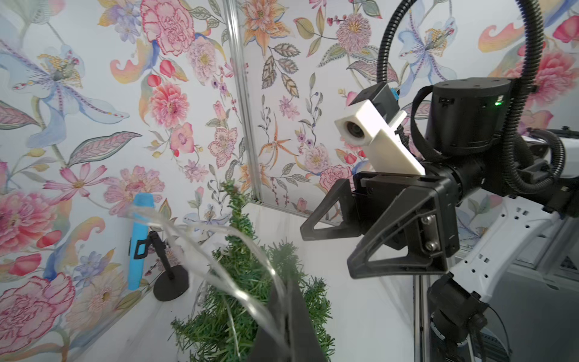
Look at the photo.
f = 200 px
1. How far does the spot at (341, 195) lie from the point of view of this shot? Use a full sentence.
Measured from the camera, the spot at (341, 195) is 22.5 cm away.
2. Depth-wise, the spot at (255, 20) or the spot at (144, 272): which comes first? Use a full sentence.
Of the spot at (255, 20) and the spot at (144, 272), the one in front from the camera's view is the spot at (144, 272).
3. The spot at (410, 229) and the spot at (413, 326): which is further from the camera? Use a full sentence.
Comparing the spot at (410, 229) with the spot at (413, 326), the object at greater depth is the spot at (413, 326).
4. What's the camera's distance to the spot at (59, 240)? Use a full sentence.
The photo places the spot at (59, 240) at a depth of 45.1 cm.
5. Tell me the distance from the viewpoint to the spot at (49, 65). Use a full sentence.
The camera is separated from the spot at (49, 65) by 40.3 cm.
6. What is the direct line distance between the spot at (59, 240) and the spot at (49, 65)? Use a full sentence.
Measured point to point, the spot at (59, 240) and the spot at (49, 65) are 34.4 cm apart.
